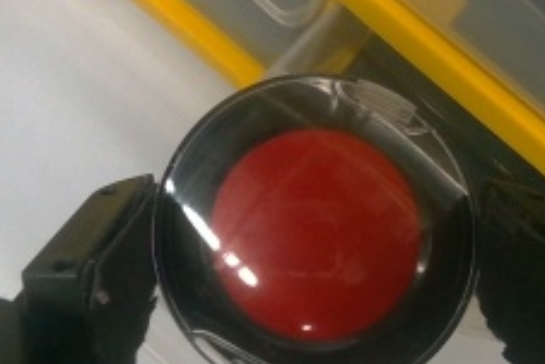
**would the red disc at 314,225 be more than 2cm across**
yes

